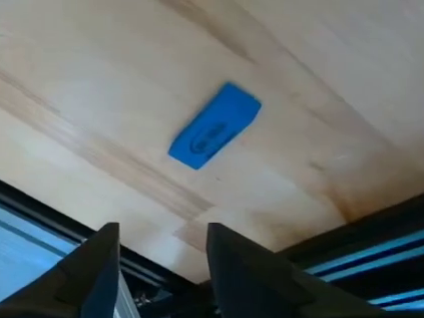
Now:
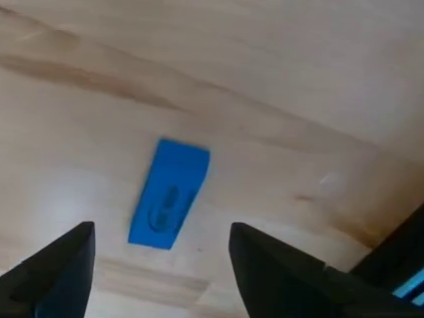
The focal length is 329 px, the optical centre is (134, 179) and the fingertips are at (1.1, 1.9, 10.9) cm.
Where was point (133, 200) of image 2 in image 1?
[184, 122]
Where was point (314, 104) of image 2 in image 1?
[360, 95]
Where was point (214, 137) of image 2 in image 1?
[270, 95]
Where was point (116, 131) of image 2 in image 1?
[195, 63]
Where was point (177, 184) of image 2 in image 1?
[225, 122]
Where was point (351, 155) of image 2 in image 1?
[368, 144]
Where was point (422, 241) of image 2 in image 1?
[387, 226]
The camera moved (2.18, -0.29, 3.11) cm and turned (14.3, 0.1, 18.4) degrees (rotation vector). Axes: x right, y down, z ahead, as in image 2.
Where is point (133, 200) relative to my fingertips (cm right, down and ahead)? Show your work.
Match in image 1: (184, 122)
Lens distortion: small
Corrected for the turn = (184, 122) rotated by (-14.3, -0.1, -18.4) degrees = (175, 191)
Disparity in x = 175 − 133 = 42 px
Pixels from centre = 175 − 134 = 41 px
Depth = (focal length × move right − pixels from centre × move ahead) ÷ disparity = (329 × 2.18 − 41 × 3.11) ÷ 42 = (717.22 − 127.51) ÷ 42 = 589.71 ÷ 42 = 14.0 cm
Right of the camera = (x − centre x) × depth ÷ focal length = (133 − 134) × 14.0 ÷ 329 = 0.0 cm
Down from the camera = (y − centre y) × depth ÷ focal length = (200 − 179) × 14.0 ÷ 329 = 0.9 cm
Offset = (right, down, depth) − fingertips = (0.0, 0.9, 14.0) − (1.1, 1.9, 10.9) = (-1.1, -1.0, 3.1) cm
If I closed now, would that point be between the fingertips? no
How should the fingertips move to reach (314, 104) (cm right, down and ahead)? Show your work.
Match in image 1: (360, 95)
Lens distortion: small, but the point shifts too little to triangulate reliably
Depth by eye ≈ 11.4 cm
Right of the camera = (x − centre x) × depth ÷ focal length = (314 − 134) × 11.4 ÷ 329 = 6.2 cm
Down from the camera = (y − centre y) × depth ÷ focal length = (104 − 179) × 11.4 ÷ 329 = -2.6 cm
Offset = (right, down, depth) − fingertips = (6.2, -2.6, 11.4) − (1.1, 1.9, 10.9) = (5.1, -4.5, 0.5) cm
If I closed now, would that point be between the fingertips? no
